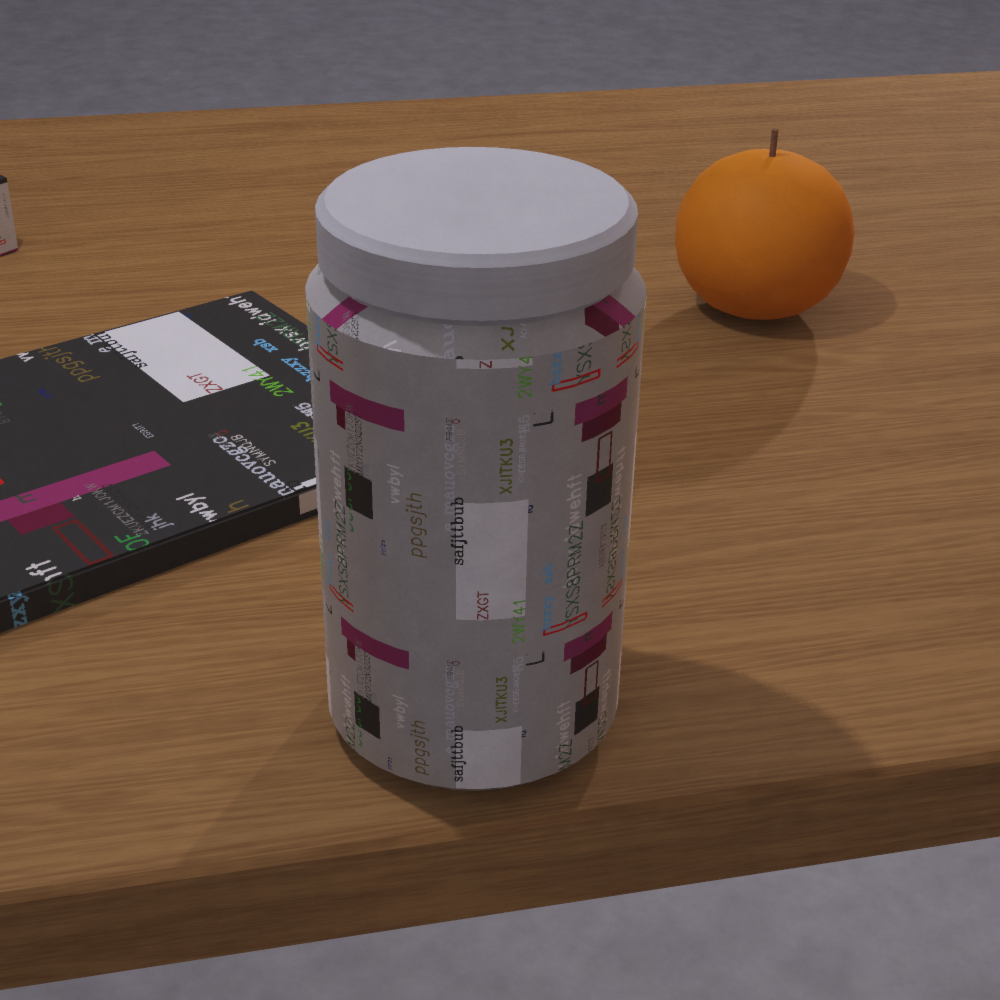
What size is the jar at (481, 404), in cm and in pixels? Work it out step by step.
Actual size ≈ 14.7 cm
Edge pixels: (468, 147), (502, 788)
Size in the image = √((502 - 468)² + (788 - 147)²) = 642 px
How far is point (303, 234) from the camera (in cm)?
66.6
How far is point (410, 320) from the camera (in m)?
0.30
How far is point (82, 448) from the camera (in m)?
0.48
